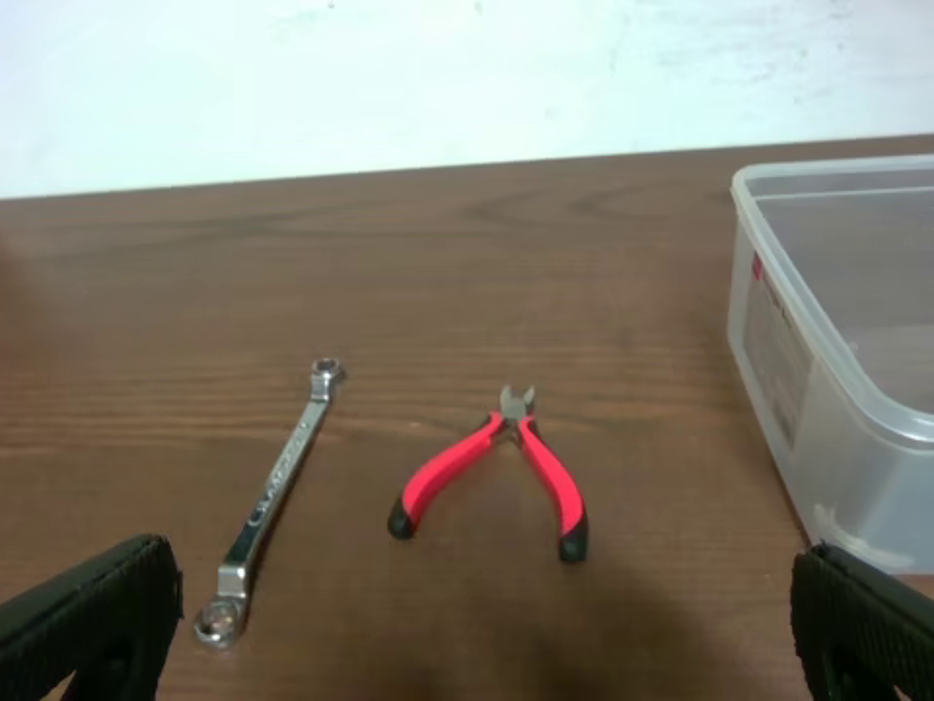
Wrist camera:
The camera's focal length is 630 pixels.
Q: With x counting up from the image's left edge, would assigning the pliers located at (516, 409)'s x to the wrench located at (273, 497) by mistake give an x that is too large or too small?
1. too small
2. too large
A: 2
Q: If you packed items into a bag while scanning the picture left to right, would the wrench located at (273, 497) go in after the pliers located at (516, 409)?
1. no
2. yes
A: 1
